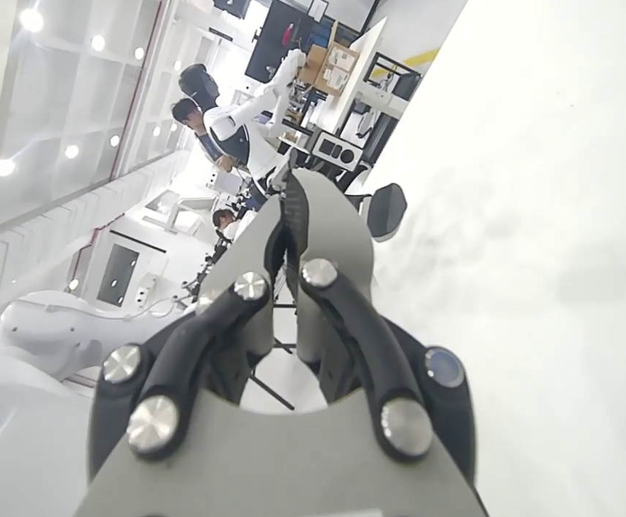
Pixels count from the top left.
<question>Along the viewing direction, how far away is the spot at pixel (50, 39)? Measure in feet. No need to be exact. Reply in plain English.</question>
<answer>Its depth is about 11 ft.</answer>
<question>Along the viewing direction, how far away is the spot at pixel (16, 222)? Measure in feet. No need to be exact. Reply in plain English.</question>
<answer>Its depth is about 14 ft.</answer>
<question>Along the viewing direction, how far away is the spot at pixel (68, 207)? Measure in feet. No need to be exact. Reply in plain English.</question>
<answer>Its depth is about 15 ft.</answer>
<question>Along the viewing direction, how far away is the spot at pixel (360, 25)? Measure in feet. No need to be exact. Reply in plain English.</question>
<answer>Its depth is about 15 ft.</answer>
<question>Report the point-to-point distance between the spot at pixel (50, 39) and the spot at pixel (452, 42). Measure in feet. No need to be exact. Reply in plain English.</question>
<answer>Roughly 16 ft in a straight line.</answer>
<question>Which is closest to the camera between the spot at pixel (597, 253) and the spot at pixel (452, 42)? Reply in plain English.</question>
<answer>The spot at pixel (597, 253) is nearer.</answer>
